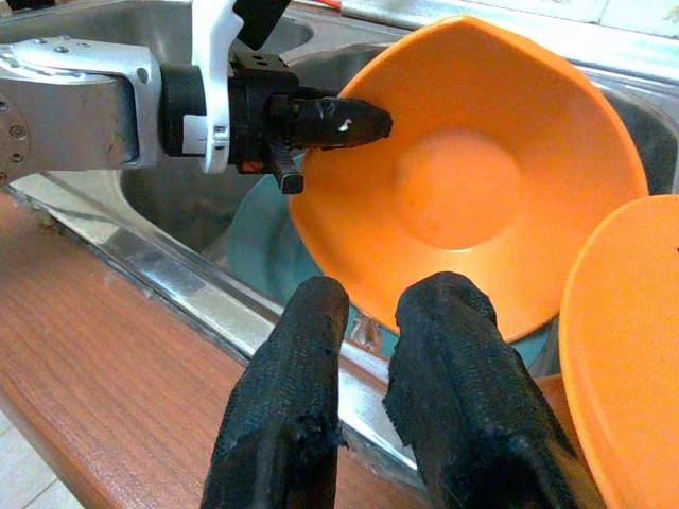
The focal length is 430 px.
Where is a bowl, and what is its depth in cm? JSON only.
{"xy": [467, 180], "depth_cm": 29.1}
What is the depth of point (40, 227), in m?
0.25
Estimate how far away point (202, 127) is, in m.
0.22
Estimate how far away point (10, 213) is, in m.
0.26
